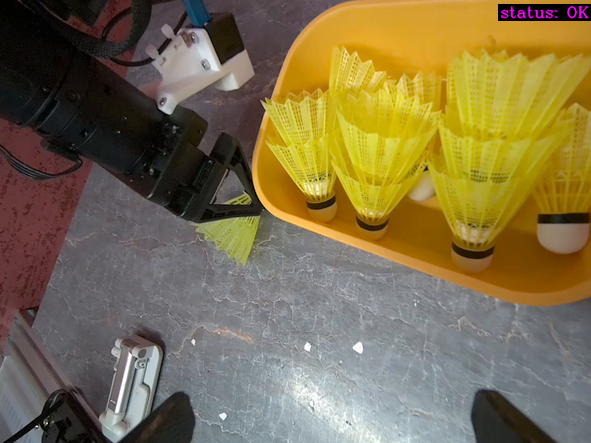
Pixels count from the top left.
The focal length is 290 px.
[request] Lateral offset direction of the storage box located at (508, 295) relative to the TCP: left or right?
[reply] right
